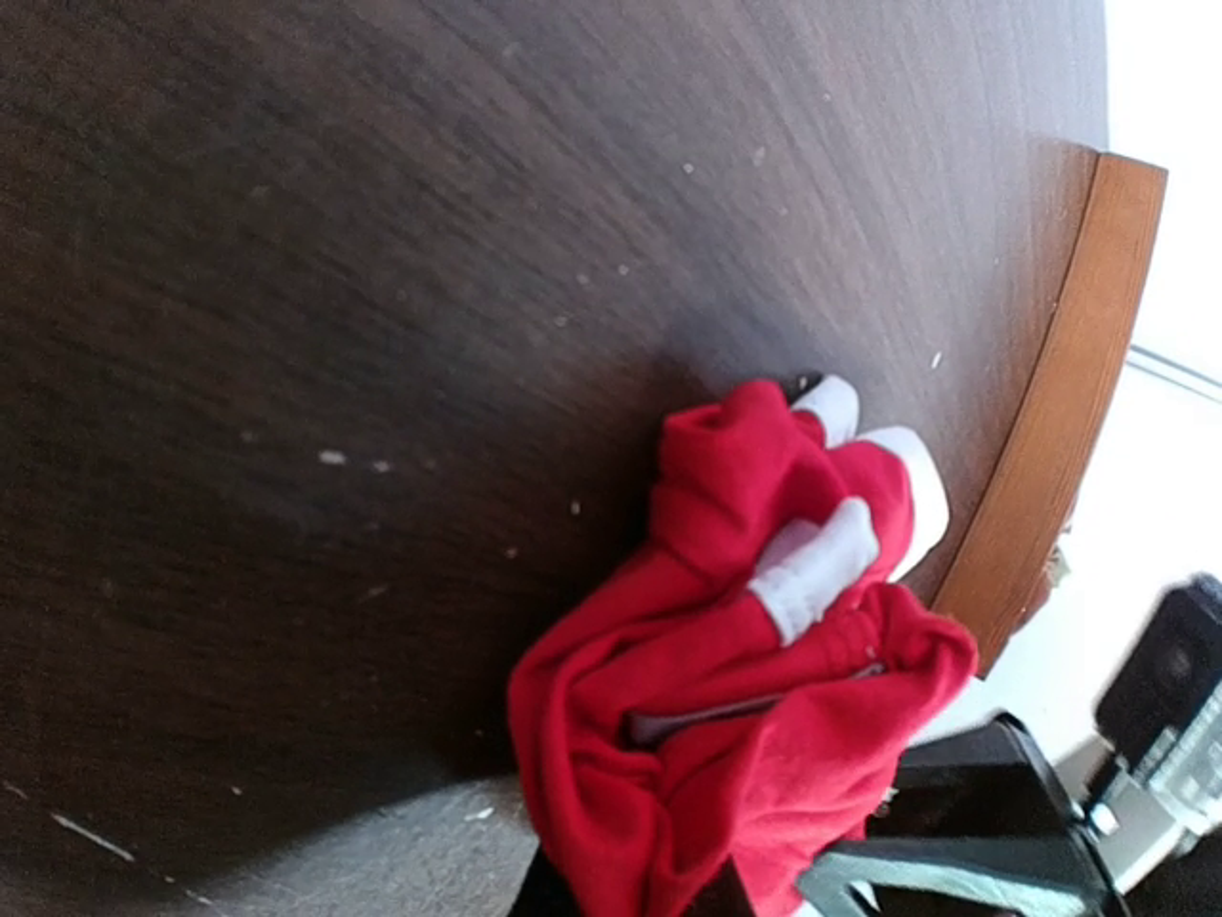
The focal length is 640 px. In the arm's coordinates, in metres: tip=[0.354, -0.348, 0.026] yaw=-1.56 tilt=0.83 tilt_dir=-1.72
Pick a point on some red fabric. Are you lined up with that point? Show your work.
Red fabric: at (757, 788)
Where the gripper would land if it went straight down: (565, 748)
Gap right in the picture ≈ 0.006 m
Gap up in the picture ≈ 0.016 m (as if seen from straight overhead; perspective puts the point's pixel below the landing spot)
Picture right, in the arm's axes = (cos(yaw), sin(yaw)) = (cos(-1.56), sin(-1.56)) = (0.011, -1.000)
Picture up, in the arm's axes = (-sin(yaw), cos(yaw)) = (1.000, 0.011)
Move = gap right × picture right + gap up × picture up = 0.006 × (0.011, -1.000) + 0.016 × (1.000, 0.011) = (0.016, -0.006) m
New position = tip + move = (0.354, -0.348) + (0.016, -0.006) = (0.370, -0.354) m
Length of the move = √(0.016² + (-0.006)²) = 0.017 m
Lined up (within 0.02 m)? 0.017 < 0.02, so yes
